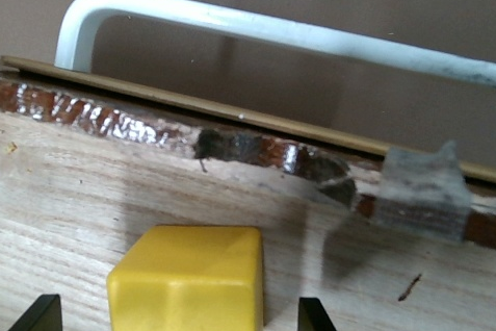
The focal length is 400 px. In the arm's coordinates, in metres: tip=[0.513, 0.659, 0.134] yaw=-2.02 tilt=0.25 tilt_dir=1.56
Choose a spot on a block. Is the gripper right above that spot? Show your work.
Block: at (185, 289)
Spot straight below the gripper: (184, 307)
Error right in the picture: about 0.009 m
Error up in the picture: about 0.024 m
Picture right, in the arm's axes = (cos(yaw), sin(yaw)) = (cos(-2.02), sin(-2.02)) = (-0.434, -0.901)
Picture up, in the arm's axes = (-sin(yaw), cos(yaw)) = (0.901, -0.434)
Move = error right * picture right + error up * picture up = 0.009 * (-0.434, -0.901) + 0.024 * (0.901, -0.434) = (0.018, -0.019) m
New position = tip + move = (0.513, 0.659) + (0.018, -0.019) = (0.531, 0.640) m
Length of the move = sqrt(0.018^2 + (-0.019)^2) = 0.026 m
Lined up (within 0.02 m)? 0.026 >= 0.02, so no
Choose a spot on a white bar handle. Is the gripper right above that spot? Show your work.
White bar handle: at (98, 3)
Spot straight below the gripper: (184, 307)
Error right in the picture: about -0.024 m
Error up in the picture: about 0.117 m
Picture right, in the arm's axes = (cos(yaw), sin(yaw)) = (cos(-2.02), sin(-2.02)) = (-0.434, -0.901)
Picture up, in the arm's axes = (-sin(yaw), cos(yaw)) = (0.901, -0.434)
Move = error right * picture right + error up * picture up = -0.024 * (-0.434, -0.901) + 0.117 * (0.901, -0.434) = (0.116, -0.029) m
New position = tip + move = (0.513, 0.659) + (0.116, -0.029) = (0.629, 0.630) m
Length of the move = sqrt(0.116^2 + (-0.029)^2) = 0.120 m
Lined up (within 0.02 m)? 0.120 >= 0.02, so no
